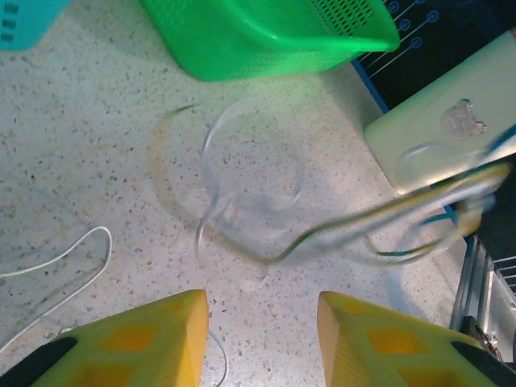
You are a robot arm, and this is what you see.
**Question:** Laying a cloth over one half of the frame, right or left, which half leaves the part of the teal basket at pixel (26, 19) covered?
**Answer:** left

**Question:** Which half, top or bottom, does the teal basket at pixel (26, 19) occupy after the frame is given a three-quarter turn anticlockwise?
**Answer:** top

